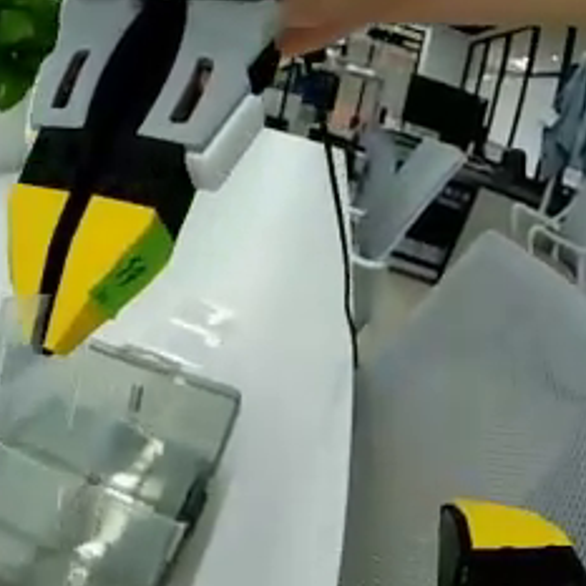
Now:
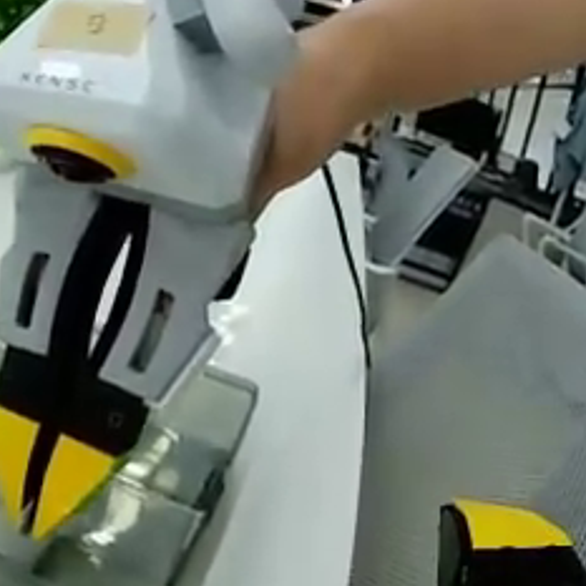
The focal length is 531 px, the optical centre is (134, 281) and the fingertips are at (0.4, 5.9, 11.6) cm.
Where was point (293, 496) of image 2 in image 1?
[278, 503]
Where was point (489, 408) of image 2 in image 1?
[477, 409]
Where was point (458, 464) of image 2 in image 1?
[448, 466]
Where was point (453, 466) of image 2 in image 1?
[443, 469]
